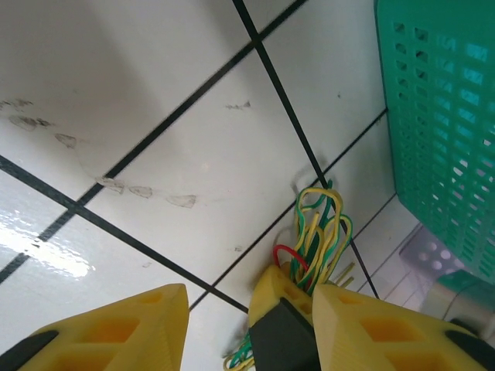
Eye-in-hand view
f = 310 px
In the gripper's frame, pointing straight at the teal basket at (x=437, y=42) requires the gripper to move up.
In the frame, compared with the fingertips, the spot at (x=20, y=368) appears lower.
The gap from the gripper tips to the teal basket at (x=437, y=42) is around 13 centimeters.
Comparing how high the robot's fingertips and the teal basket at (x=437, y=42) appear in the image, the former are lower.
